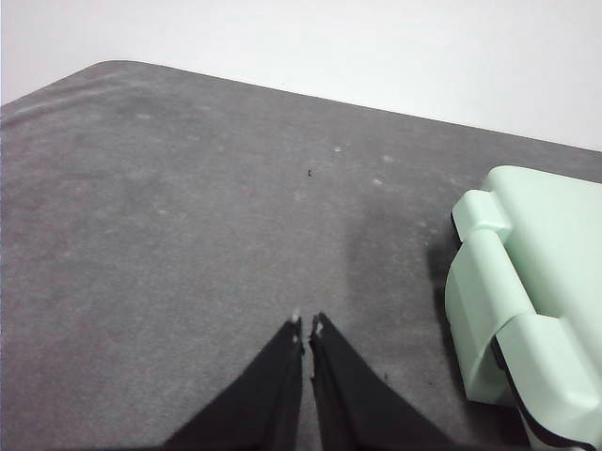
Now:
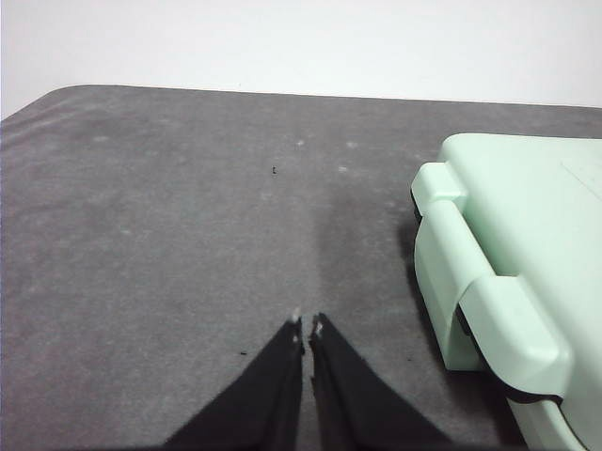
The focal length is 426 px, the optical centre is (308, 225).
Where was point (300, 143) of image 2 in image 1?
[337, 150]
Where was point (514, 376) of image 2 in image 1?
[549, 418]
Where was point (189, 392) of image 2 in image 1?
[211, 380]
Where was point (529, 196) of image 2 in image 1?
[575, 240]
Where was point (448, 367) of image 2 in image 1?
[468, 397]
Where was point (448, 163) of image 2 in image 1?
[493, 194]
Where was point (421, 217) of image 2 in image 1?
[461, 243]
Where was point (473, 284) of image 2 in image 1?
[514, 319]
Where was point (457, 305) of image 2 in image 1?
[493, 338]
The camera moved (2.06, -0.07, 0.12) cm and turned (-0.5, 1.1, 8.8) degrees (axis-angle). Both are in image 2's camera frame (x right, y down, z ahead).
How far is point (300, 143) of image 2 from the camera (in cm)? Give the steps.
In image 1: (337, 150)
Lens distortion: small
Without the rotation = (337, 150) rotated by (0.5, -1.1, -8.8) degrees = (317, 143)
Disparity in x = 317 - 300 = 17 px
Pixels from centre = 317 - 308 = 9 px
Depth = (focal length · move right - pixels from centre · move ahead) / disparity = (426 · 2.06 - 9 · 0.12) / 17 = (877.56 - 1.08) / 17 = 876.48 / 17 = 51.6 cm
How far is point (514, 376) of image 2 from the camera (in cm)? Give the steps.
In image 1: (549, 418)
Lens distortion: small
Without the rotation = (549, 418) rotated by (0.5, -1.1, -8.8) degrees = (563, 374)
Disparity in x = 563 - 514 = 49 px
Pixels from centre = 563 - 308 = 255 px
Depth = (focal length · move right - pixels from centre · move ahead) / disparity = (426 · 2.06 - 255 · 0.12) / 49 = (877.56 - 30.6) / 49 = 846.96 / 49 = 17.3 cm
